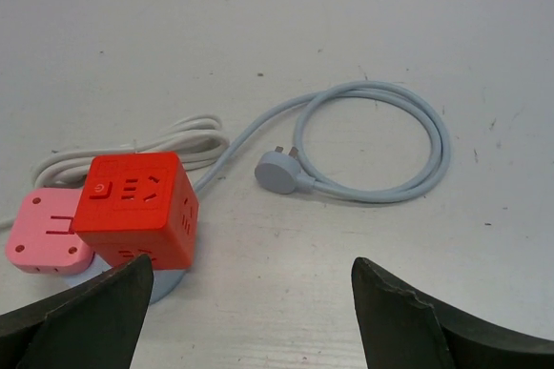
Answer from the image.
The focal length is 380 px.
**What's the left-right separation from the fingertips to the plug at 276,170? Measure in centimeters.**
Right by 1.3 centimeters

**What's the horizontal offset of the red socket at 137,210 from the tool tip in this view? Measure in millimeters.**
Left by 71 millimeters

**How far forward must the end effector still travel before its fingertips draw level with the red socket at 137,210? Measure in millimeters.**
Around 66 millimeters

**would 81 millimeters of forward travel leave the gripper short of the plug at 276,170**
Yes

